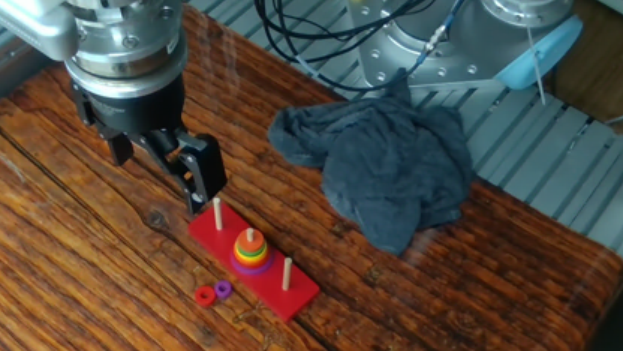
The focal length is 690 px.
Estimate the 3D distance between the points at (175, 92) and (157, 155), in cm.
6.2
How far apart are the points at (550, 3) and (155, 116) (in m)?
0.528
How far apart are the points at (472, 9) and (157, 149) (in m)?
0.520
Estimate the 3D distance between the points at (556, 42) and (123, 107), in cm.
58.1
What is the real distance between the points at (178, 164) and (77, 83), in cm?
10.8
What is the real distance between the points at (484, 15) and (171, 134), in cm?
49.4
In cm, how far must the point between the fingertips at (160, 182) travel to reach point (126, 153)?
4.4
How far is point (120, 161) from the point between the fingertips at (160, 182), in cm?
4.5
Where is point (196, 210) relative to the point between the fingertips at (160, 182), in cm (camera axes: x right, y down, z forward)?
3.7, 2.8, -2.5
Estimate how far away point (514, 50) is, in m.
0.862
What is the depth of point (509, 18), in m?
0.828
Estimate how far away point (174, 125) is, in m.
0.544
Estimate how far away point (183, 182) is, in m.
0.582
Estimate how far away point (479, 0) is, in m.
0.857
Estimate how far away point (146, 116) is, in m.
0.518
